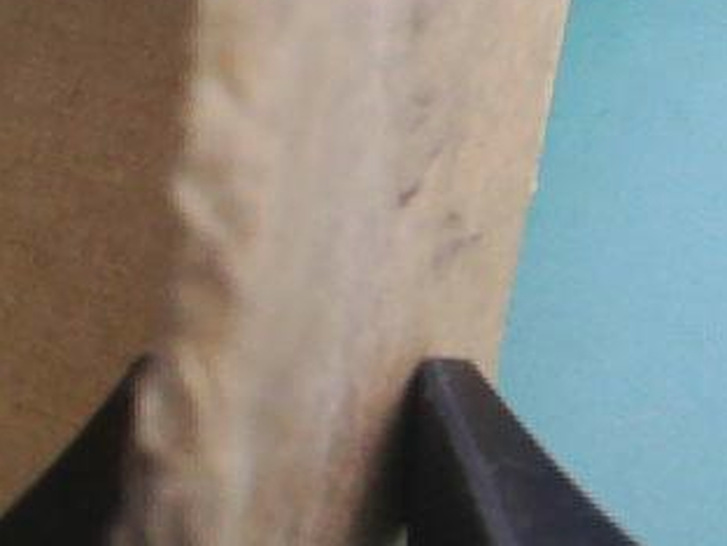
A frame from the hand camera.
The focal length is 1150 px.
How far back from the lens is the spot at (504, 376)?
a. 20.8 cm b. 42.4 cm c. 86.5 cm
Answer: b
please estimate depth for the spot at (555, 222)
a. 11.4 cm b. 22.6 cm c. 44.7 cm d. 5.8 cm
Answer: c
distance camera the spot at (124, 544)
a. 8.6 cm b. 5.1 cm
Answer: a
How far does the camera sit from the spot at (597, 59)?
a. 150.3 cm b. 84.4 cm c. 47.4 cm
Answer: c
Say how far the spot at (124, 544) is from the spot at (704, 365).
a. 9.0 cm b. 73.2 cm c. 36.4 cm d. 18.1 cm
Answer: c
